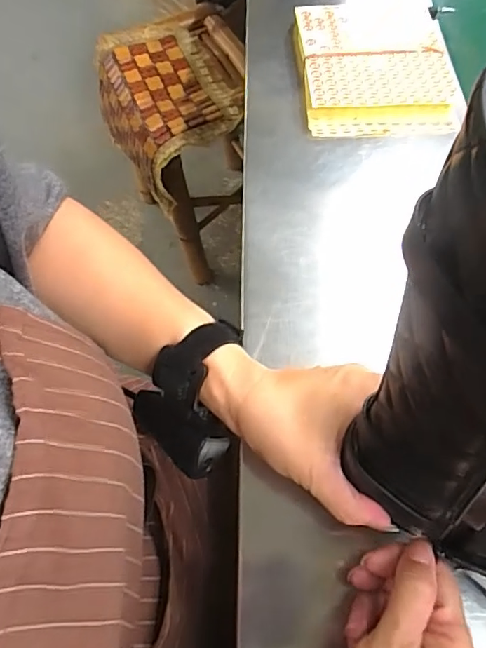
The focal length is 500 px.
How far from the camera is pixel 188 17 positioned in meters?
0.975

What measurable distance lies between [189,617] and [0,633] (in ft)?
0.725

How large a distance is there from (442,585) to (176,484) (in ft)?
0.656

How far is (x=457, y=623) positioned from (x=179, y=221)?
3.071ft

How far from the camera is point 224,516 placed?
17.95 inches

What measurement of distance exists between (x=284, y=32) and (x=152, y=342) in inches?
18.32

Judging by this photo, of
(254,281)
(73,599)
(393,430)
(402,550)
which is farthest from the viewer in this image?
(254,281)

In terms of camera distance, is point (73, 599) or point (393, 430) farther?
point (393, 430)

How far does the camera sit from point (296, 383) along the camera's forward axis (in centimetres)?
31.1

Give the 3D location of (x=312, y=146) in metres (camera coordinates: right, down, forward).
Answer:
(0.075, -0.189, 0.492)

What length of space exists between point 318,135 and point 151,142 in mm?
442

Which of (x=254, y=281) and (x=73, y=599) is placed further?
(x=254, y=281)

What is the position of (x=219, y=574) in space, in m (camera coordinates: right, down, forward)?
(-0.013, 0.186, 0.432)

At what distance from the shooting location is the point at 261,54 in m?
0.575

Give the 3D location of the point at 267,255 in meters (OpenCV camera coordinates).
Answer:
(0.025, -0.066, 0.436)

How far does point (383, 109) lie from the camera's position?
48.6 centimetres

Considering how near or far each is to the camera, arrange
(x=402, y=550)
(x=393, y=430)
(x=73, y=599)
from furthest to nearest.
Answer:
(x=402, y=550) → (x=393, y=430) → (x=73, y=599)

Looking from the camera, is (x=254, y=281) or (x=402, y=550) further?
(x=254, y=281)

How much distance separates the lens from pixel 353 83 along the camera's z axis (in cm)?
49.0

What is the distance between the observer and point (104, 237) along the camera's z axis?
1.230 ft

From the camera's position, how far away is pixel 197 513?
0.413 meters

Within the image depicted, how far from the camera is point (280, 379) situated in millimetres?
317
